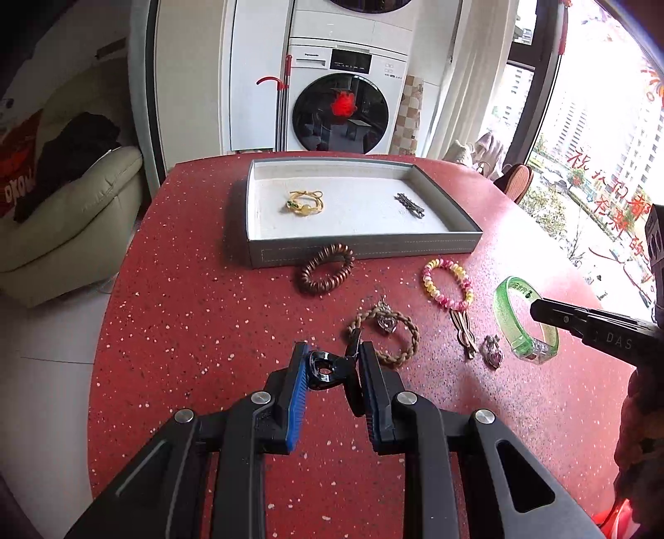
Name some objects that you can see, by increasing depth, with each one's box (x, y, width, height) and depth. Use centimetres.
- brown braided bracelet: [348, 306, 72, 61], 19.6 cm
- brown beaded bracelet: [301, 243, 53, 51], 23.7 cm
- pink and yellow bracelet: [422, 259, 52, 53], 27.6 cm
- gold bracelet: [286, 191, 38, 25], 31.4 cm
- dark metal hair clip: [395, 193, 30, 26], 35.2 cm
- grey rectangular tray: [246, 157, 236, 111], 35.3 cm
- white washing machine: [287, 39, 120, 115], 101.2 cm

